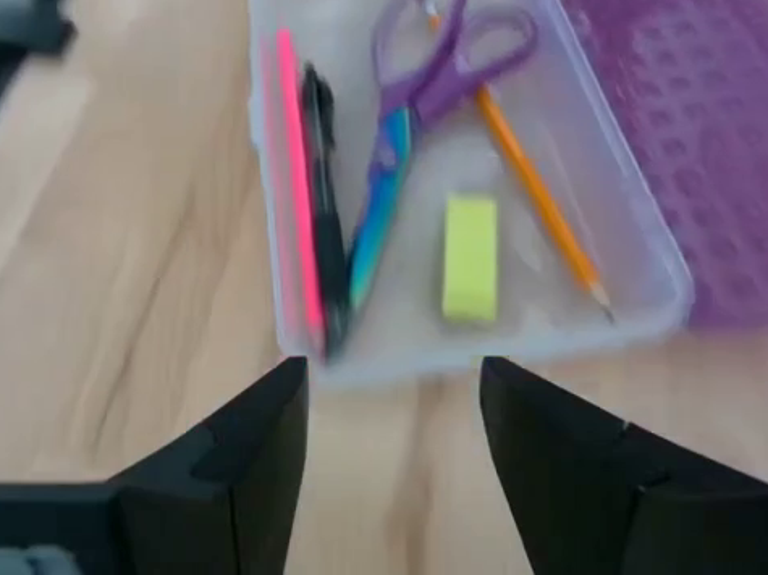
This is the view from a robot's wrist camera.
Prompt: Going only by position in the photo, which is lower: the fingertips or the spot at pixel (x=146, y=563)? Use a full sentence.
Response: The spot at pixel (x=146, y=563) is lower in the photo.

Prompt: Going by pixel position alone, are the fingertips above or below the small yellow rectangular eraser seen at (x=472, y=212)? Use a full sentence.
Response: The fingertips appear below the small yellow rectangular eraser seen at (x=472, y=212) in the 2D image.

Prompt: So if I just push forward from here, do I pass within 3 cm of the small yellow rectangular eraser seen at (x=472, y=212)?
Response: no

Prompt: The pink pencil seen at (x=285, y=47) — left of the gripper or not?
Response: yes

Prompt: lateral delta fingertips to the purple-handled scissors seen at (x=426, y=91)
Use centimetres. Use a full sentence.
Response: Measured left/right from the fingertips, the purple-handled scissors seen at (x=426, y=91) sits 2.5 cm to the right.

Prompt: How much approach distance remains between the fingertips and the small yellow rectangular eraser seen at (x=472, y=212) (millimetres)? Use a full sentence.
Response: In the pointing direction, the distance still to close between the jaws and the small yellow rectangular eraser seen at (x=472, y=212) is 110 mm.

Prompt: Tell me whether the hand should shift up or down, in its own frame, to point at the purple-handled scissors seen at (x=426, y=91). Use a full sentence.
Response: In the end effector's frame, pointing straight at the purple-handled scissors seen at (x=426, y=91) requires the gripper to move up.

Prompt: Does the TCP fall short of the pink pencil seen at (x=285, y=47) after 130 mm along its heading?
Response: yes

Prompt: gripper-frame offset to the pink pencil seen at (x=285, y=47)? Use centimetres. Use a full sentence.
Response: The hand-frame displacement from the fingertips to the pink pencil seen at (x=285, y=47) is 4.0 cm to the left, 7.6 cm up and 18.6 cm forward.

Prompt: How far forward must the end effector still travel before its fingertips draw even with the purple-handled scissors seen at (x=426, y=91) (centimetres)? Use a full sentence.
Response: The fingertips would draw even with the purple-handled scissors seen at (x=426, y=91) after a forward move of 14.5 cm.

